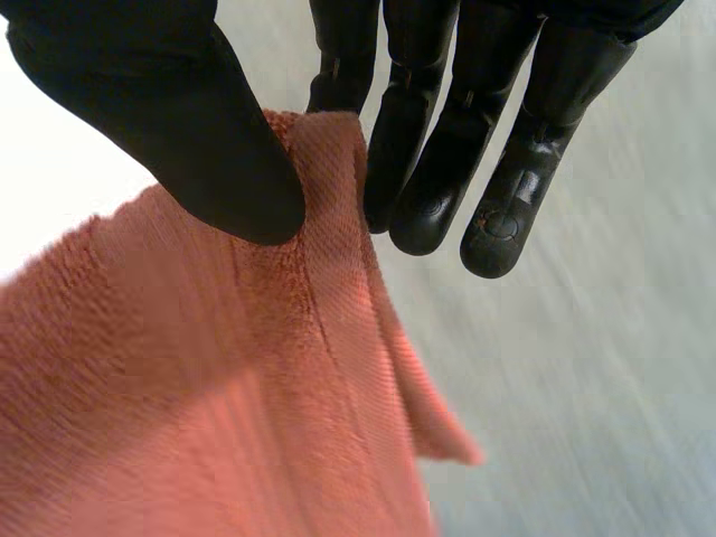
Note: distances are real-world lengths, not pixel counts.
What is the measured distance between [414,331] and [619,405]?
0.857 ft

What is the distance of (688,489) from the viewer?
50.8 cm

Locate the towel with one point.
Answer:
(223, 382)

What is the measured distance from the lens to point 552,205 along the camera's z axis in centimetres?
54.1

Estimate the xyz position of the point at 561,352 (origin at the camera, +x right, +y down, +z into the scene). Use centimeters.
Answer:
(25.7, 10.9, 54.5)

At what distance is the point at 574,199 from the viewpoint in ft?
1.751

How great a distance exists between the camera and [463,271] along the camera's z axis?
1.892 feet

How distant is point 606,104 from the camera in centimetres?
51.9

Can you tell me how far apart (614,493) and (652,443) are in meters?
0.078

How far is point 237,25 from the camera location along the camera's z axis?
0.659 m

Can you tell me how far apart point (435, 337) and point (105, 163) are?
431 mm

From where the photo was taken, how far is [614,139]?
0.518 metres

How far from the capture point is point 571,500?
0.547 m

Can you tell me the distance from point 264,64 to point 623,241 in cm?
54.1

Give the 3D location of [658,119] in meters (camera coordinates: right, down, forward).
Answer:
(0.352, -0.168, 0.504)
